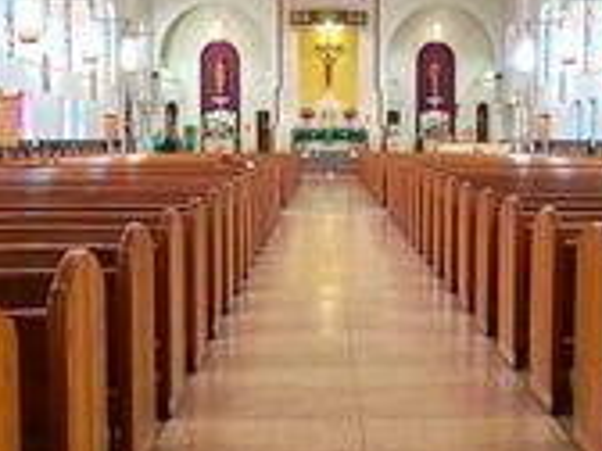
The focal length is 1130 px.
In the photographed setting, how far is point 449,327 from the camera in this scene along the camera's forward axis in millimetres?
5927

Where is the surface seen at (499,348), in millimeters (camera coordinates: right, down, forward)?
(943, 580, 5323)

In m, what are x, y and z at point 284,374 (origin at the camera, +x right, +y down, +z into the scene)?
(-0.06, 0.63, 4.89)

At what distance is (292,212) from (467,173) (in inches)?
209

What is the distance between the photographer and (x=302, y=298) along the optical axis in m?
6.90

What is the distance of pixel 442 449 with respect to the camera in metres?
3.75

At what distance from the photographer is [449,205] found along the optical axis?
7.47 m

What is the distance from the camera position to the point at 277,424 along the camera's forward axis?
4090mm

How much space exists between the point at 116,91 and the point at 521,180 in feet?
62.8

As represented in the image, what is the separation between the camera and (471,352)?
5.28m

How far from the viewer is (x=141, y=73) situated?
2753 centimetres

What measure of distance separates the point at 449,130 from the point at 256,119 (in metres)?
4.89

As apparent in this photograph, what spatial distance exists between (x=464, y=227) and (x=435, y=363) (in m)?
1.82

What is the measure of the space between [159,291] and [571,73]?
18214mm

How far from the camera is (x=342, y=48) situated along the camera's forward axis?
27508 mm

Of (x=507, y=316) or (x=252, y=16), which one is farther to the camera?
(x=252, y=16)

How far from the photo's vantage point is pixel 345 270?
8.17 meters

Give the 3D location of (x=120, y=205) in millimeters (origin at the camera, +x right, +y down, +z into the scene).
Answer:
(-859, -97, 5470)

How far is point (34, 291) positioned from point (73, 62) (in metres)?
18.8
